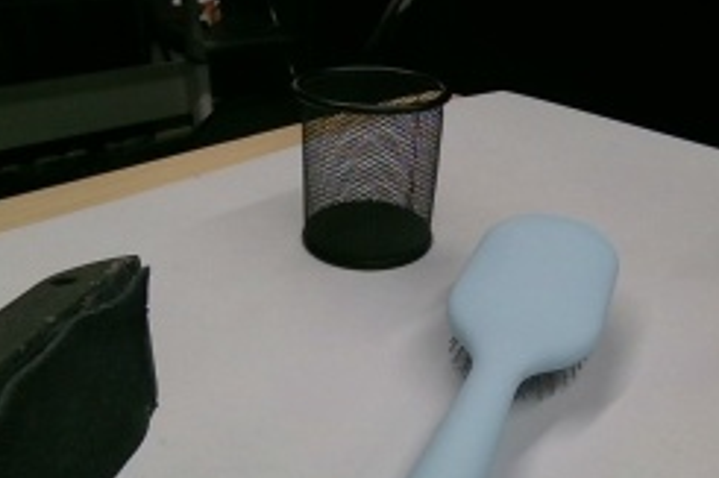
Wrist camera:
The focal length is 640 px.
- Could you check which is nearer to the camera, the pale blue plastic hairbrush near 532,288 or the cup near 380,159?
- the pale blue plastic hairbrush
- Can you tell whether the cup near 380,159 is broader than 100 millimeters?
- no
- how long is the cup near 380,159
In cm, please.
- 12.9 centimeters
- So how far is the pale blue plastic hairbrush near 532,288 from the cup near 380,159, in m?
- 0.112 meters
